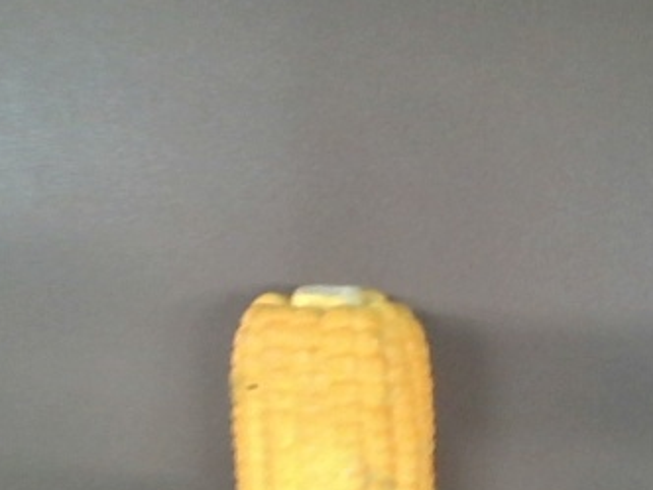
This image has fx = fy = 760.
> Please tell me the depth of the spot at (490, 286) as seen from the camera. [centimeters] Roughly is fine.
21
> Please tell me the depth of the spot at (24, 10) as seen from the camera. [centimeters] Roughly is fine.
22
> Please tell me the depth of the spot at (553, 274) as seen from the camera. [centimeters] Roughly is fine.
21
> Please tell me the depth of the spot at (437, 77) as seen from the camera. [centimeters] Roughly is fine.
21
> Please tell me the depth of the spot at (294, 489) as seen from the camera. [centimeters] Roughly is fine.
17
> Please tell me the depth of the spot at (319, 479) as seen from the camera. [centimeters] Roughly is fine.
17
